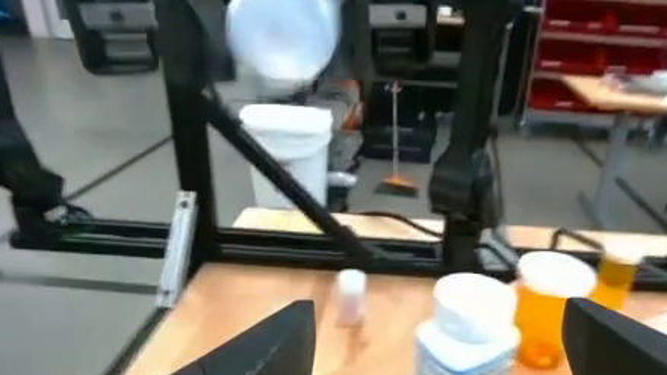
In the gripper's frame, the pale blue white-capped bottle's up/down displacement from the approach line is 82 mm down.
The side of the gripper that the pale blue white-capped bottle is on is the right.
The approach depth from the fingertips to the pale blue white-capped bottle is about 103 mm.
